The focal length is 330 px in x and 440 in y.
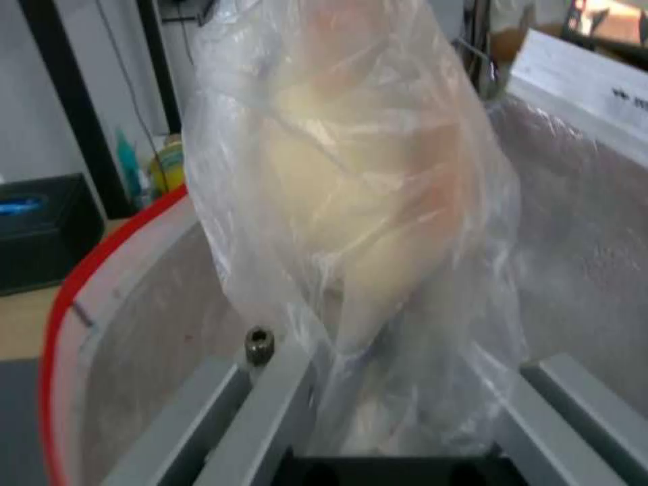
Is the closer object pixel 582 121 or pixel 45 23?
pixel 582 121

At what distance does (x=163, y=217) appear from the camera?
0.196 metres

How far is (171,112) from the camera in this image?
49.88 inches

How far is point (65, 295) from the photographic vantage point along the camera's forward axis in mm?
163

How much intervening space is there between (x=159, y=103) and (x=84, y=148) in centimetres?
65.4

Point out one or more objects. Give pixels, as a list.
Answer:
- clear bag (352, 223)

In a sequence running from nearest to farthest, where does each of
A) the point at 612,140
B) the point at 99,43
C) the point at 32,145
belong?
the point at 612,140 < the point at 32,145 < the point at 99,43

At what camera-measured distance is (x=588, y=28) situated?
91.1cm

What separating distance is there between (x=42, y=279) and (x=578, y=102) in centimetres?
73.0

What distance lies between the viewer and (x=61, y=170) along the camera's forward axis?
75.8 centimetres

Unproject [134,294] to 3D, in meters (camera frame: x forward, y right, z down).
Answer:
(0.188, -0.109, 0.020)

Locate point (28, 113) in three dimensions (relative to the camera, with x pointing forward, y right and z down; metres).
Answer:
(0.679, -0.612, -0.208)

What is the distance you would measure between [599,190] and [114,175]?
87.3cm

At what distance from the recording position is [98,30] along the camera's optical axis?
969 millimetres

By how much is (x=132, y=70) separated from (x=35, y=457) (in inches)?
41.32

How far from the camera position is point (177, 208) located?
0.660ft

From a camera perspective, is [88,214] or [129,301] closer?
[129,301]

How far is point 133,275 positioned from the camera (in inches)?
7.39
